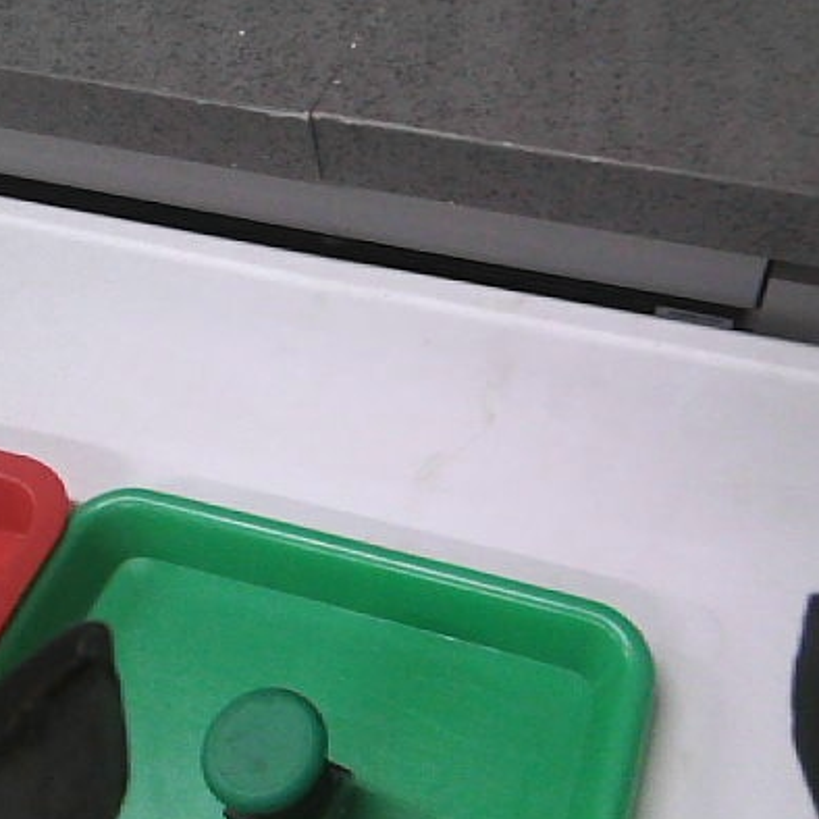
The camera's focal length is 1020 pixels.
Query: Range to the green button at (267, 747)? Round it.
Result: about 31 centimetres
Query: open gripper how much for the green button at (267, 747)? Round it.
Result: about 4 centimetres
